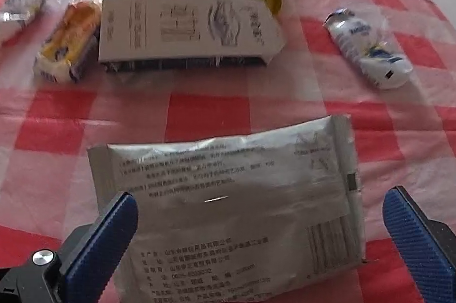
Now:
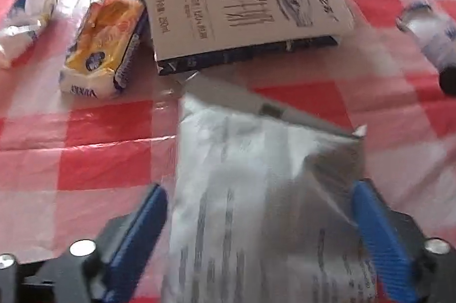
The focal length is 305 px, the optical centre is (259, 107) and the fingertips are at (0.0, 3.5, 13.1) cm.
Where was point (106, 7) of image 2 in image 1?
[78, 10]
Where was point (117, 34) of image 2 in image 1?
[81, 34]
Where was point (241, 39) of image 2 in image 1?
[169, 51]
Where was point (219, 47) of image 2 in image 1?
[149, 57]
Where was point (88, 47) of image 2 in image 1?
[59, 41]
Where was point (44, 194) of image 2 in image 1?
[3, 150]
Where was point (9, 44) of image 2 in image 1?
[1, 28]
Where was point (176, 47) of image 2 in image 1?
[115, 52]
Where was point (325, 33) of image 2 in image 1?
[248, 54]
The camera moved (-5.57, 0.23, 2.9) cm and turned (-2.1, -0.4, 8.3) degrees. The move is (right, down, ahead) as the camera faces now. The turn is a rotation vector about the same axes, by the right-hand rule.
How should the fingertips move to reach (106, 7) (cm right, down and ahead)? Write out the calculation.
Match in image 1: (78, 10)
Lens distortion: too large to triangulate
Depth ≈ 18.8 cm
Right of the camera ≈ -10.8 cm
Down from the camera ≈ -7.1 cm
From the fingertips = (right, down, depth) − fingertips = (-10.8, -7.1, 18.8) − (0.0, 3.5, 13.1) = (-10.8, -10.6, 5.7) cm
Would the fingertips close on that exact spot? no
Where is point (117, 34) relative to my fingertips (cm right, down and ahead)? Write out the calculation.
Match in image 1: (81, 34)
Lens distortion: too large to triangulate
Depth ≈ 17.7 cm
Right of the camera ≈ -9.1 cm
Down from the camera ≈ -4.7 cm
From the fingertips = (right, down, depth) − fingertips = (-9.1, -4.7, 17.7) − (0.0, 3.5, 13.1) = (-9.1, -8.2, 4.6) cm
Would the fingertips close on that exact spot? no
